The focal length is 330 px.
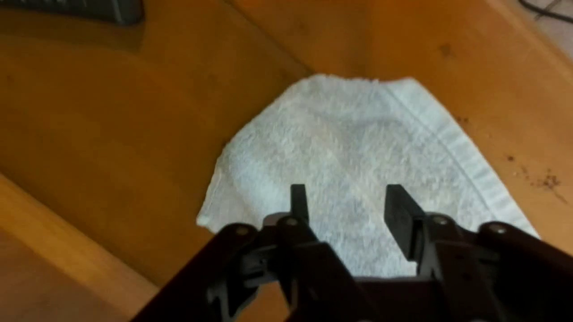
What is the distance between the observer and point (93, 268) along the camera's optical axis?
34.1 cm

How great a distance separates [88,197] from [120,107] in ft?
0.430

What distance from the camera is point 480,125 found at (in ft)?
0.590

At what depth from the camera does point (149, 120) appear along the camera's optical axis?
0.253 metres

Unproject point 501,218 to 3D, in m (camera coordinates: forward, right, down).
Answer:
(0.197, 0.128, 0.033)

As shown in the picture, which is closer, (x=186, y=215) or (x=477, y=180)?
(x=477, y=180)

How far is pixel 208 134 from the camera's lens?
24.3 centimetres

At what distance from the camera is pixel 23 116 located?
0.970ft

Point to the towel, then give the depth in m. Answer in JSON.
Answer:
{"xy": [349, 134], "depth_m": 0.203}

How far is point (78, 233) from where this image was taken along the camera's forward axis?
0.351m

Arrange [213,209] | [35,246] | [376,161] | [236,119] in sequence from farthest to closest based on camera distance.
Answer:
1. [35,246]
2. [213,209]
3. [236,119]
4. [376,161]

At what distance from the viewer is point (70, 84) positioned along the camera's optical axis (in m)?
0.258

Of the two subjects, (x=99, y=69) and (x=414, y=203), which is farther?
(x=99, y=69)

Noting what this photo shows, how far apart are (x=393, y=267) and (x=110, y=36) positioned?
256 millimetres

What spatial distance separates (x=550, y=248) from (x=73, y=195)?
1.256ft

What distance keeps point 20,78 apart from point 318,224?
0.270 m

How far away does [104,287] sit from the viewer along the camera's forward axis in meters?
0.337

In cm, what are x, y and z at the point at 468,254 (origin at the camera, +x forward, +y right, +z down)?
(9.8, 5.3, 2.7)
